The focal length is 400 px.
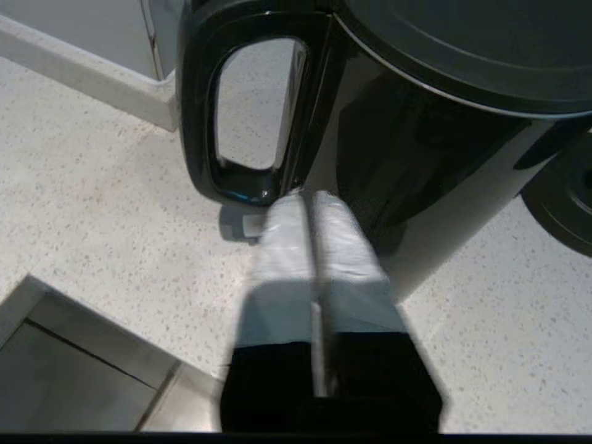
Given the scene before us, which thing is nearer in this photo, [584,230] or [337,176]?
[337,176]

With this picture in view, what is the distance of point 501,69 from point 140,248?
0.915 feet

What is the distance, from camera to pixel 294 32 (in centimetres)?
14.8

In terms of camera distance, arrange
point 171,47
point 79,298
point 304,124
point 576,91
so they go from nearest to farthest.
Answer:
point 576,91
point 304,124
point 79,298
point 171,47

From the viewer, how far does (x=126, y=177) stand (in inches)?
13.83

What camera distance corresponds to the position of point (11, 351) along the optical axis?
32.8 cm

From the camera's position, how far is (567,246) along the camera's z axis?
367mm

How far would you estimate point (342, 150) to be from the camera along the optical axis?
0.177 metres

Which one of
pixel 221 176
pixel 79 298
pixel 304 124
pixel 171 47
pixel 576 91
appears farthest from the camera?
pixel 171 47

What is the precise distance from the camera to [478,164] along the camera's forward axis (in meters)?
0.153

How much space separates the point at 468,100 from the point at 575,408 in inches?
11.25

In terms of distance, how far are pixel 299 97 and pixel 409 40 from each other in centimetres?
5.8

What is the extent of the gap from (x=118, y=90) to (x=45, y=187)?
111 millimetres

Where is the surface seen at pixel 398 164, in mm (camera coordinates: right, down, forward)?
(41, -23, 164)

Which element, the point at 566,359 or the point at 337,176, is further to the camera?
the point at 566,359

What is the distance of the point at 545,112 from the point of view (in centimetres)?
12.9

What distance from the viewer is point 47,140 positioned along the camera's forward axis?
1.186ft

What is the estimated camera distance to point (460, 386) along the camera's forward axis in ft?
0.970

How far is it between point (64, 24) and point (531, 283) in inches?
18.31

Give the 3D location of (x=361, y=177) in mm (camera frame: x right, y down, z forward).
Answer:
(29, -20, 181)

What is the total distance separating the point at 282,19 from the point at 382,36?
0.123 ft

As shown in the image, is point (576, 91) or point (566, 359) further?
point (566, 359)

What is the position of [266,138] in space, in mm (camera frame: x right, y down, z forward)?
(-29, -81, 394)
